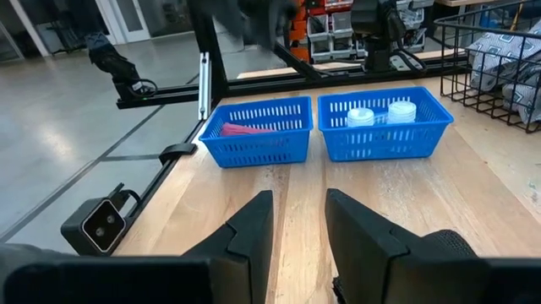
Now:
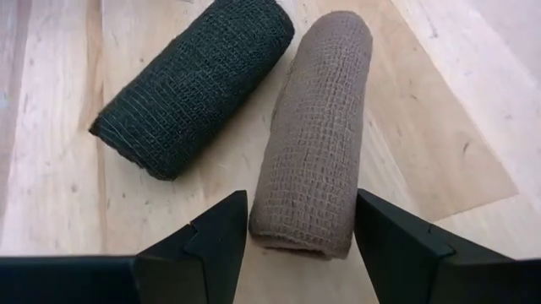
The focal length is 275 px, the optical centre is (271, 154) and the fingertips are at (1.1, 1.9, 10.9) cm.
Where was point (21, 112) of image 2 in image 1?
[281, 265]
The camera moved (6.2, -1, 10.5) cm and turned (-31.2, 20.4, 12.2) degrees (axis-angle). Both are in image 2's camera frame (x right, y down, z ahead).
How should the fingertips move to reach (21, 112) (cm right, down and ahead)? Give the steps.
In image 1: (281, 265)
Lens distortion: small
Corrected for the turn = (281, 265) rotated by (31.2, -20.4, -12.2) degrees = (188, 116)
Disparity in x = 188 - 21 = 167 px
Pixels from centre = 188 - 271 = -83 px
Depth = (focal length * move right - pixels from centre * move ahead) / disparity = (275 * 6.2 - (-83) * 10.5) / 167 = (1705 - (-871.5)) / 167 = 2576.5 / 167 = 15.4 cm
Right of the camera ~ -14.2 cm
Down from the camera ~ -2.3 cm
From the fingertips = (right, down, depth) - fingertips = (-14.2, -2.3, 15.4) - (1.1, 1.9, 10.9) = (-15.3, -4.2, 4.5) cm
Between the fingers? no
